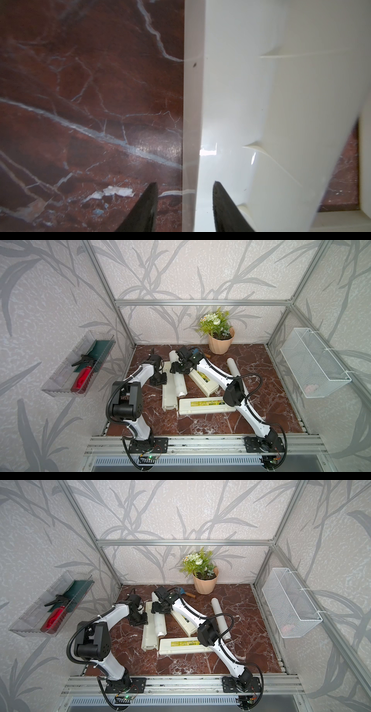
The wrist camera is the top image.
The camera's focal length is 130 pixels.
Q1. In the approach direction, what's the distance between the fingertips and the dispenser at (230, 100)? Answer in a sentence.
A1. The axial distance from the jaws to the dispenser at (230, 100) is 57 mm.

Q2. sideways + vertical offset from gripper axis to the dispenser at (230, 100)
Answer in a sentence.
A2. For the TCP to aim directly at the dispenser at (230, 100), the required in-plane correction is 45 mm right and 42 mm up.

